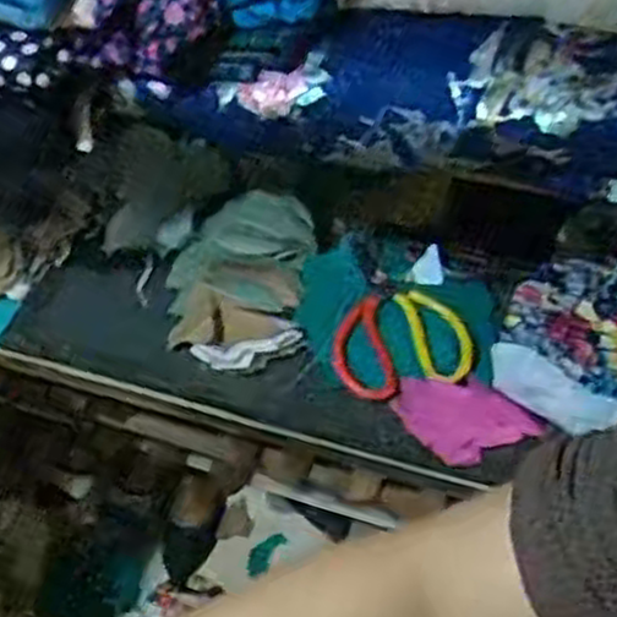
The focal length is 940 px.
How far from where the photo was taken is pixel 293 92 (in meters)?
0.672

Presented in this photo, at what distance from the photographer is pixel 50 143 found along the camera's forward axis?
79.7cm

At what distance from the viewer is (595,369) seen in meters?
0.798

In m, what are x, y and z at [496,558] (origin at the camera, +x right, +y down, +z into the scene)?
(0.069, 0.093, 0.350)

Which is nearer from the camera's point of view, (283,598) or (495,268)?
(283,598)

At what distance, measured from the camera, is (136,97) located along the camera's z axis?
722mm

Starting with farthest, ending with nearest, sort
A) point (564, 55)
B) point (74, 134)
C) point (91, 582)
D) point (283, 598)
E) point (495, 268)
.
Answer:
point (91, 582)
point (495, 268)
point (74, 134)
point (564, 55)
point (283, 598)

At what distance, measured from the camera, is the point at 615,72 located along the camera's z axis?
599mm

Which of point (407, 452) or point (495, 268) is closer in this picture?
point (407, 452)

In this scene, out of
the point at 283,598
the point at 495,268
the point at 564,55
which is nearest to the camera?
the point at 283,598

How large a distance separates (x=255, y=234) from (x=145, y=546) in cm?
63.9

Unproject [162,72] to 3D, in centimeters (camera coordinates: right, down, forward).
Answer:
(-10.5, -16.9, 66.8)

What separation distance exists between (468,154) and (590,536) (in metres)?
0.379

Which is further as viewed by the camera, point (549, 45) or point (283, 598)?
point (549, 45)

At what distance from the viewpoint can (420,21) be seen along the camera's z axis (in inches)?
25.91

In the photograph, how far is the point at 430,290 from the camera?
2.935 ft

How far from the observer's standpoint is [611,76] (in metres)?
0.599

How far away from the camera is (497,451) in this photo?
807 mm

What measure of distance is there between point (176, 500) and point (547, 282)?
28.11 inches

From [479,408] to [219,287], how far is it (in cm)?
26.8

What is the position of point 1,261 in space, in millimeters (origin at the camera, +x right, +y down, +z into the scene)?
(-311, -48, 934)

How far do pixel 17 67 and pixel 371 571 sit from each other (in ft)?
1.552

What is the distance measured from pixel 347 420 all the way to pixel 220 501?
56.6 cm
